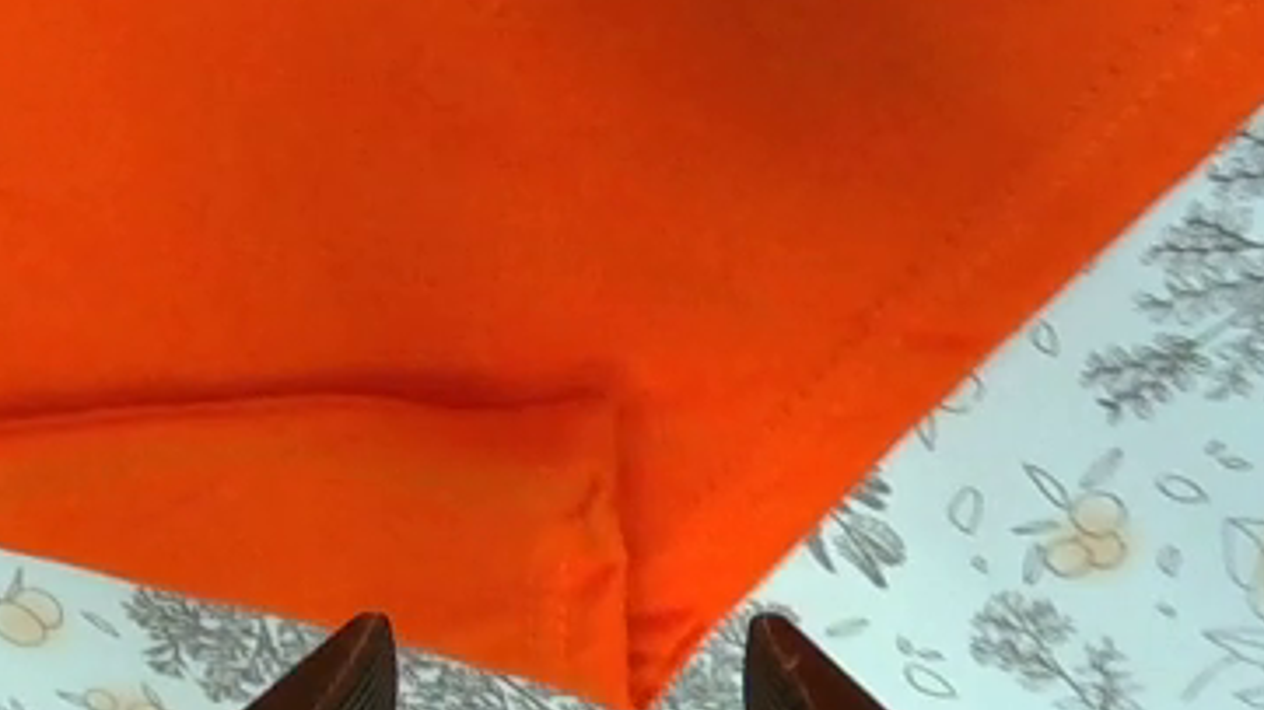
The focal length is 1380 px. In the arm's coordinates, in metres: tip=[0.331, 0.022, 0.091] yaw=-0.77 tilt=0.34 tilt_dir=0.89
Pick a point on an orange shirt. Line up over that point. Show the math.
Orange shirt: pixel (372, 110)
Spot straight below the gripper: (588, 326)
Gap right in the picture ≈ -0.031 m
Gap up in the picture ≈ 0.035 m
Picture right, in the arm's axes = (cos(yaw), sin(yaw)) = (cos(-0.77), sin(-0.77)) = (0.718, -0.696)
Picture up, in the arm's axes = (-sin(yaw), cos(yaw)) = (0.696, 0.718)
Move = gap right × picture right + gap up × picture up = -0.031 × (0.718, -0.696) + 0.035 × (0.696, 0.718) = (0.002, 0.047) m
New position = tip + move = (0.331, 0.022) + (0.002, 0.047) = (0.333, 0.069) m
Length of the move = √(0.002² + 0.047²) = 0.047 m
Lined up before moving (within 0.02 m)? 0.047 ≥ 0.02, so no
